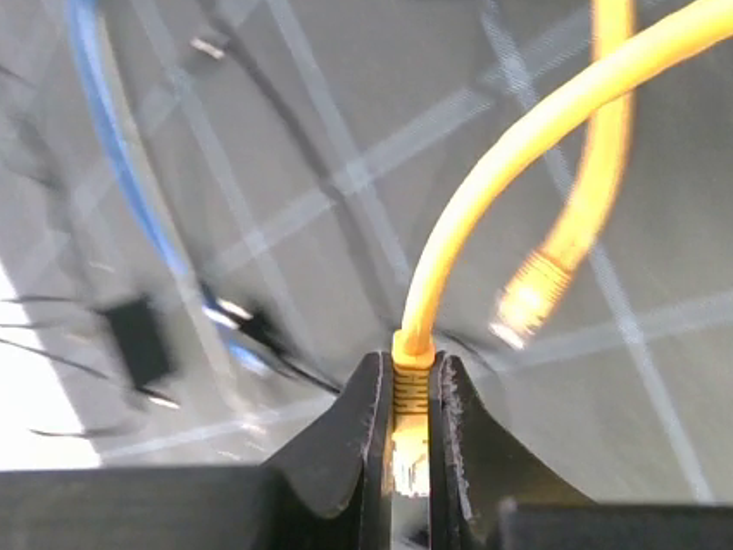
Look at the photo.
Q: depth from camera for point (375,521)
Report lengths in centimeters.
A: About 8.4 cm
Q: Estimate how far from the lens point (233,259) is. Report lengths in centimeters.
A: About 44.3 cm
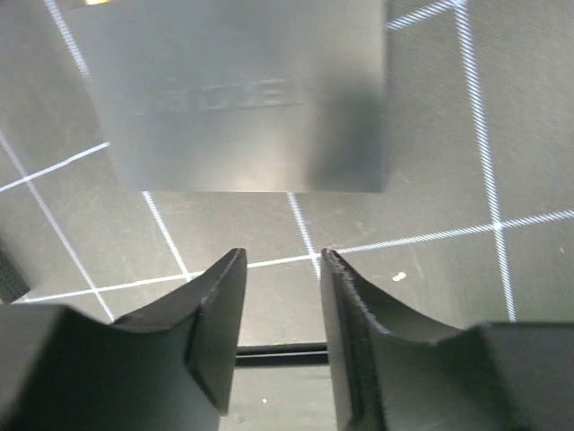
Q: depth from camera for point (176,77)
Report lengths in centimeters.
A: About 17.3 cm
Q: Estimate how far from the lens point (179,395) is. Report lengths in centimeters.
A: About 6.6 cm
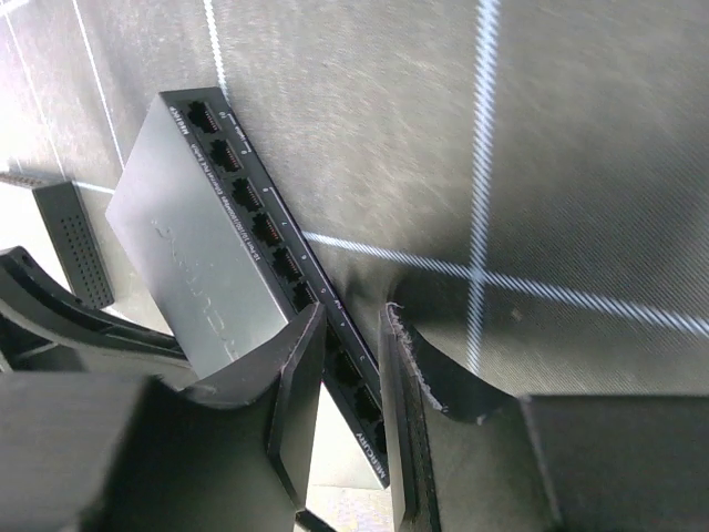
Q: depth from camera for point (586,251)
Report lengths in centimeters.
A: About 10.2 cm
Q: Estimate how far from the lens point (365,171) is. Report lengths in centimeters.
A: About 13.6 cm
